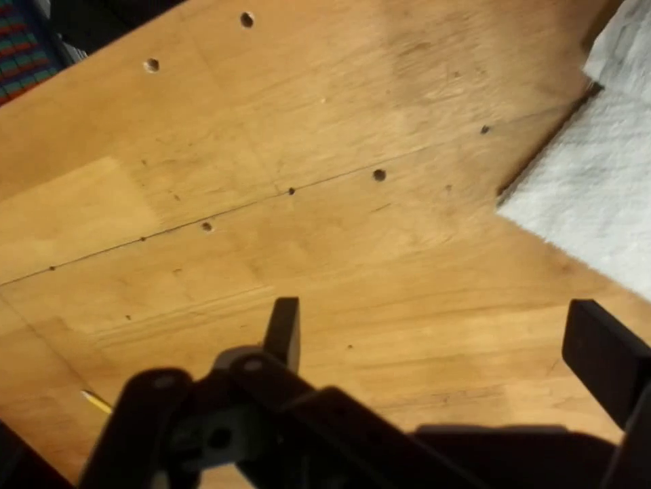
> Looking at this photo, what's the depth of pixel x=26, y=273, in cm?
53.8cm
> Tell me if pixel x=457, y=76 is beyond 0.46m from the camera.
Nope
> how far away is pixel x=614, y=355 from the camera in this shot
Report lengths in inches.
5.1in
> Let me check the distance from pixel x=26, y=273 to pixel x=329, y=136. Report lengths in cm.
38.7cm
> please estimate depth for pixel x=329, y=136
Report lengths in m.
0.349m
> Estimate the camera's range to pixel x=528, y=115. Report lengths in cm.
30.4cm
